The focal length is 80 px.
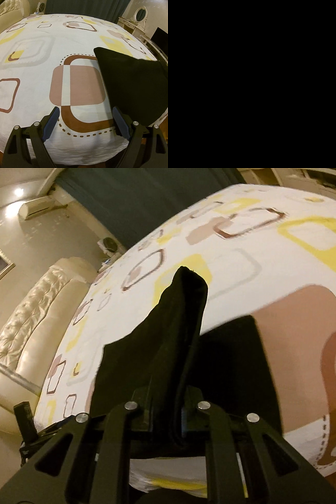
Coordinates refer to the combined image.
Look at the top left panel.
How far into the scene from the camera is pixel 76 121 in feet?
0.458

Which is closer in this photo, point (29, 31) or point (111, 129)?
point (111, 129)

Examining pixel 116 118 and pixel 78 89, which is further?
pixel 78 89

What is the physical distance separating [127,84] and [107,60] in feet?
0.282

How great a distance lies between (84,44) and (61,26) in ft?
1.059

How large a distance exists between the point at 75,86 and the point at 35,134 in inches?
5.55

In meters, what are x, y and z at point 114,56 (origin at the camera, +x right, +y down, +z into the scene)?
(0.090, -0.082, 0.212)

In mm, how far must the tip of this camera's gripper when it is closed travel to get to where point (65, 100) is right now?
53

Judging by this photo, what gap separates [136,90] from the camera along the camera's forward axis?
0.497 ft

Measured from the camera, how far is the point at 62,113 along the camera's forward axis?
0.143 m

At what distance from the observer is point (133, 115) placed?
12.6 cm

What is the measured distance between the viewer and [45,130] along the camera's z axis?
0.211ft

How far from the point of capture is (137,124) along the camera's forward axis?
0.063 metres

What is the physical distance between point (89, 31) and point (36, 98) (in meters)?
0.506

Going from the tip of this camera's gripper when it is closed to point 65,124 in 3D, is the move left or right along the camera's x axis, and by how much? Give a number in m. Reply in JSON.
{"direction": "left", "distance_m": 0.038}

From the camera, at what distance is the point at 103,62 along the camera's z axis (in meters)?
0.208

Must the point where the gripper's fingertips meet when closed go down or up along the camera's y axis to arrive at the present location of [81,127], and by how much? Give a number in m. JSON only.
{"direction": "down", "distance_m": 0.044}

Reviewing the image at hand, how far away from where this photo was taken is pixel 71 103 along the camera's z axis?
158mm

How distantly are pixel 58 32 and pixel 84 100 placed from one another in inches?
16.15

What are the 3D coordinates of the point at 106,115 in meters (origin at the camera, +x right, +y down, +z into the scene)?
(0.048, 0.068, 0.158)

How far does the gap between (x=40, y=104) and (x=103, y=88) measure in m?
0.151

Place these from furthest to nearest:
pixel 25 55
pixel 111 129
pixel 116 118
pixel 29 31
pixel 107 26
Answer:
pixel 107 26 → pixel 29 31 → pixel 25 55 → pixel 111 129 → pixel 116 118

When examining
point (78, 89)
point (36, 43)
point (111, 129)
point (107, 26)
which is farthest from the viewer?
point (107, 26)

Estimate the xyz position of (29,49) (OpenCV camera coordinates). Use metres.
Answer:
(-0.219, -0.141, 0.239)

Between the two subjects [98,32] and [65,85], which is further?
[98,32]

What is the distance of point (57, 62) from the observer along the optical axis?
0.719 feet

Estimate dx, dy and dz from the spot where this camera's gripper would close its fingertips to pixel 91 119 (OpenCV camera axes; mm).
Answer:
(12, 33, 18)
